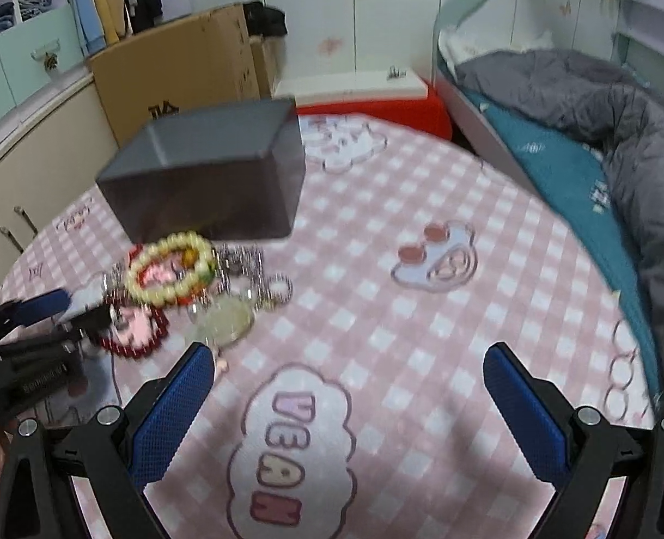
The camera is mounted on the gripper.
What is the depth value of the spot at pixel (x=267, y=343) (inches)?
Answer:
7.0 inches
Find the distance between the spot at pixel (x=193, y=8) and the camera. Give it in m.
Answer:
1.079 metres
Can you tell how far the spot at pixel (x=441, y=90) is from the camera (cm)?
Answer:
130.8 centimetres
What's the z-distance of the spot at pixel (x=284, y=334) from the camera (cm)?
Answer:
18.2 centimetres
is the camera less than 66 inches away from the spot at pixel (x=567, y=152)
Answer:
yes
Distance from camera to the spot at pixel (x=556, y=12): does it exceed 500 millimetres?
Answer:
yes
